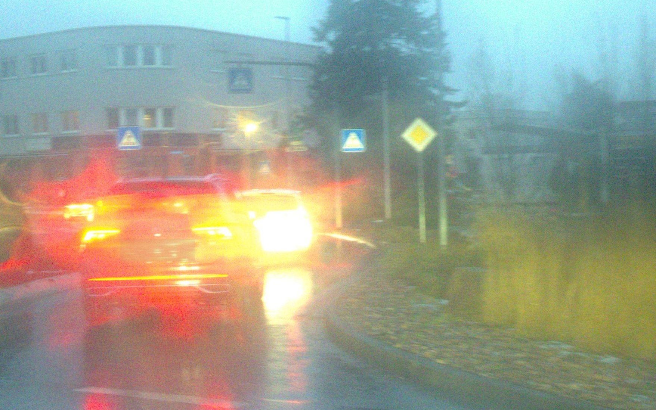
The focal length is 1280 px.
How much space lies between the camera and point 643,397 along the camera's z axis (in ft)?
27.1

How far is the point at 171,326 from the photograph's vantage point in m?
13.2

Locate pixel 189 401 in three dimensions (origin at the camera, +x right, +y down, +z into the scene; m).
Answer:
(-1.43, 2.01, 13.19)

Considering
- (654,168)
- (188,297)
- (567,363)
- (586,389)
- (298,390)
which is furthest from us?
(298,390)

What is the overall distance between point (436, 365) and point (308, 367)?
1443cm

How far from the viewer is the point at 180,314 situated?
13.1m

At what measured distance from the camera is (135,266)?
43.4 ft

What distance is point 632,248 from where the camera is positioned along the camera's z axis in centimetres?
1091

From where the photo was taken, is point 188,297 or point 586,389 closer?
point 586,389

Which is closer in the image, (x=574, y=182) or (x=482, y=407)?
(x=482, y=407)

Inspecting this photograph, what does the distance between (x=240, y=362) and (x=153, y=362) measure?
888 mm

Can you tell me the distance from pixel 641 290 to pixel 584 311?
0.60 meters

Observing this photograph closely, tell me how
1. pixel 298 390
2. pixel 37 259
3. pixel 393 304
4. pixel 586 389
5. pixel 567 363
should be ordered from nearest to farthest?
pixel 586 389, pixel 567 363, pixel 393 304, pixel 37 259, pixel 298 390

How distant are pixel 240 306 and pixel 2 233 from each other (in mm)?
6675

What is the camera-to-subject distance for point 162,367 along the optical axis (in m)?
13.1

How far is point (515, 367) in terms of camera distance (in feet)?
31.5

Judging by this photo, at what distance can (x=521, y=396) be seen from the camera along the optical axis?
8526 mm

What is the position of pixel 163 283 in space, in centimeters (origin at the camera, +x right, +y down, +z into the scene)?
(-169, 80, 1316)

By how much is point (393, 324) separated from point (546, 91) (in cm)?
1663

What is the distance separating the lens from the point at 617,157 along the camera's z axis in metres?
25.0

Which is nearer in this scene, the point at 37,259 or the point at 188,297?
the point at 188,297

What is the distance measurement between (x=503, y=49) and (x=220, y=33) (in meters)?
49.0

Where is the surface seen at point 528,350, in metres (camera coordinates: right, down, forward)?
(1.64, 1.18, 10.47)
